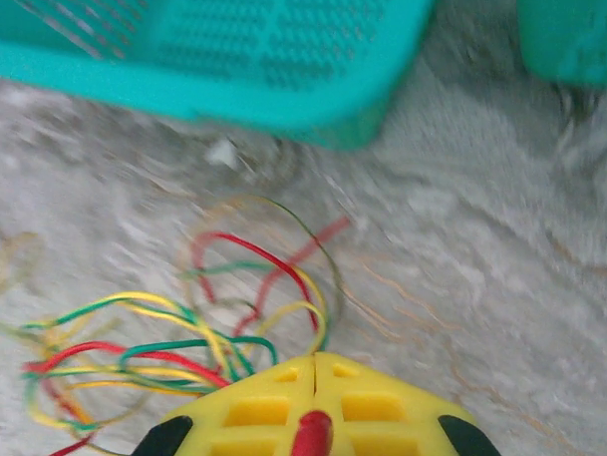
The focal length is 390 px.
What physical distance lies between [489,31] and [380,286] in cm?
15.4

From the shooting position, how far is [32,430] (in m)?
0.246

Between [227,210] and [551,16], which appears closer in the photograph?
[551,16]

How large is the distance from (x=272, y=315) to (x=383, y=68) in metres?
0.145

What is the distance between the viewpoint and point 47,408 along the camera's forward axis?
0.247m

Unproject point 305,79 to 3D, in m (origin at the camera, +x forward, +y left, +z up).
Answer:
(0.241, -0.001, 0.092)

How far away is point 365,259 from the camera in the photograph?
0.668ft

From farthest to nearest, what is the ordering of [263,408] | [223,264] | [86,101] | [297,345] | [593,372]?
[86,101] > [223,264] > [297,345] > [593,372] > [263,408]

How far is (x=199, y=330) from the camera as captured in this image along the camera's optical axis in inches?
8.74

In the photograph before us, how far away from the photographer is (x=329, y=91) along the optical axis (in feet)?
0.368

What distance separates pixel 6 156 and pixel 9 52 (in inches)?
7.73

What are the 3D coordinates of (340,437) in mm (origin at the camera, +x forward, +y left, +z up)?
(58, -6, -32)

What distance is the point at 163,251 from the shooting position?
0.813ft

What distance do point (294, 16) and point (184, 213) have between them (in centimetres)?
14.9

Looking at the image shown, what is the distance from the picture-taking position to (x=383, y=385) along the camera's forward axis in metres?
0.074

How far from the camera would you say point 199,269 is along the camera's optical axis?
9.26 inches

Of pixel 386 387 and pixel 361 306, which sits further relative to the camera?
pixel 361 306

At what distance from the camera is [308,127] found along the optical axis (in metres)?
0.114

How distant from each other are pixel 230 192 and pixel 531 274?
0.557 feet

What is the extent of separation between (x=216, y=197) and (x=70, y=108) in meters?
0.170

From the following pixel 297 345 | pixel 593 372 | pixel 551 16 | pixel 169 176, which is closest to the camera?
pixel 551 16

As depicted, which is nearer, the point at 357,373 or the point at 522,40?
the point at 357,373

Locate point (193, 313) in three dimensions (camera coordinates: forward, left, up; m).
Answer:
(0.229, 0.064, -0.050)
